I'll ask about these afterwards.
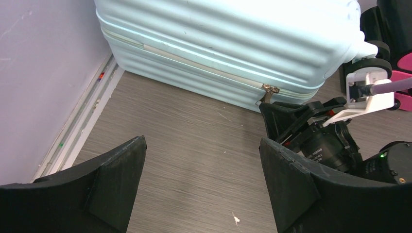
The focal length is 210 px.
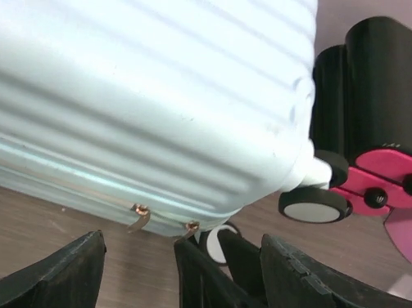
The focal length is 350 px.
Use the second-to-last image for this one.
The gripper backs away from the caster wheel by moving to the left.
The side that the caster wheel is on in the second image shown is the right.
